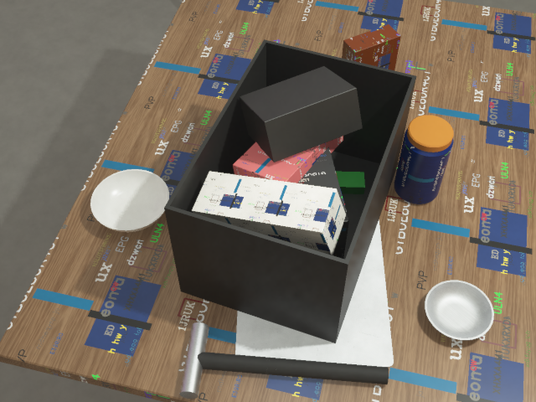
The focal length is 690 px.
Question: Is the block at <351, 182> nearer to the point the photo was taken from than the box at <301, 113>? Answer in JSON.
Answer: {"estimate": false}

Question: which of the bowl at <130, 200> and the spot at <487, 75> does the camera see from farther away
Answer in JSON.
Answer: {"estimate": "spot at <487, 75>"}

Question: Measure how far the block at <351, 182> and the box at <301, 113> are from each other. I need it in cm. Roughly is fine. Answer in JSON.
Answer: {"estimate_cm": 25}

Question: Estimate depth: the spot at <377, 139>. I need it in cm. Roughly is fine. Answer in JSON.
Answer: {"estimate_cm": 123}

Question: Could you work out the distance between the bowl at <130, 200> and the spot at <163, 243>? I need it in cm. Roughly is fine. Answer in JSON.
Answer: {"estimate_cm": 11}

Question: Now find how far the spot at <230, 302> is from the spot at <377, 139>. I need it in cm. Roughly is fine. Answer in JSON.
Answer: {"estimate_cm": 40}

